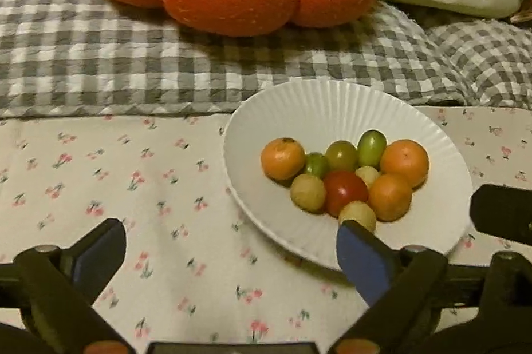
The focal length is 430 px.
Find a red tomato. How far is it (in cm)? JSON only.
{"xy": [346, 187], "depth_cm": 31.4}
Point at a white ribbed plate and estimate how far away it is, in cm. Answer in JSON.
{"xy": [315, 112], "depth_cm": 39.4}
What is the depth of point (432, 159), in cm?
35.1
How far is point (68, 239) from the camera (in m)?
0.294
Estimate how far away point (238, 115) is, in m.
0.359
